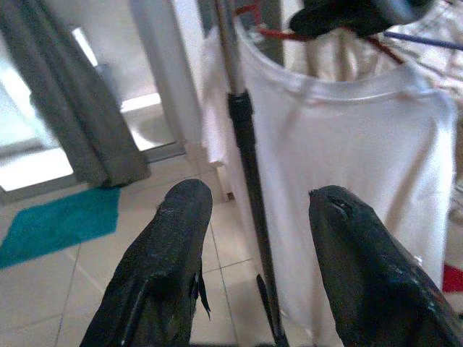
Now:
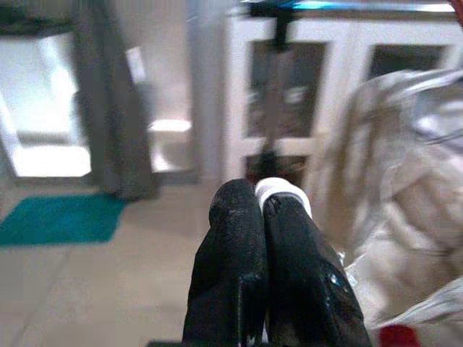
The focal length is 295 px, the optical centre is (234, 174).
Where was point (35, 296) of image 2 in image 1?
[60, 299]
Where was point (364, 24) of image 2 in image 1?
out of view
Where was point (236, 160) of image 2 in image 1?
[214, 119]
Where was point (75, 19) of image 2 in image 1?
out of view
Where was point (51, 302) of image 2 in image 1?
[76, 300]
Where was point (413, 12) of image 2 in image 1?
out of view
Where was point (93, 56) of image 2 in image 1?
[33, 47]
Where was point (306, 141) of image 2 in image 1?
hidden
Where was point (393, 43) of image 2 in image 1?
out of view
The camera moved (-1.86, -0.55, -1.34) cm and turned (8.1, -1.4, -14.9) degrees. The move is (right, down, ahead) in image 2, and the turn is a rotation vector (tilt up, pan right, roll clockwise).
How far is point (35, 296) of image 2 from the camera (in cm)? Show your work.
In image 1: (60, 299)
Lens distortion: small
Without the rotation = (60, 299) rotated by (-8.1, 1.4, 14.9) degrees = (26, 297)
Disparity in x = 26 - 35 = -9 px, too small to triangulate
Estimated depth ≈ 95.0 cm
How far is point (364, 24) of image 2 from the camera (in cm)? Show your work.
In image 1: out of view, so can't triangulate
Estimated depth ≈ 84.6 cm
